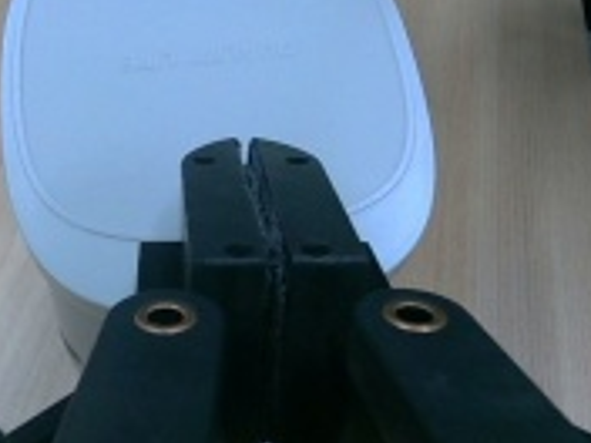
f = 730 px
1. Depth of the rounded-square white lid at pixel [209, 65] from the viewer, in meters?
0.138 m
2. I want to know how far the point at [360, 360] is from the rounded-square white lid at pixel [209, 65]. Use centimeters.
7.9 cm
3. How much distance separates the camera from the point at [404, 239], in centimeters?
12.0 cm
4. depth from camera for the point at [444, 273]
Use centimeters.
26.7 cm
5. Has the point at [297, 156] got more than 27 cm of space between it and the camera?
No
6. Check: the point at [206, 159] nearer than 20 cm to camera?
Yes
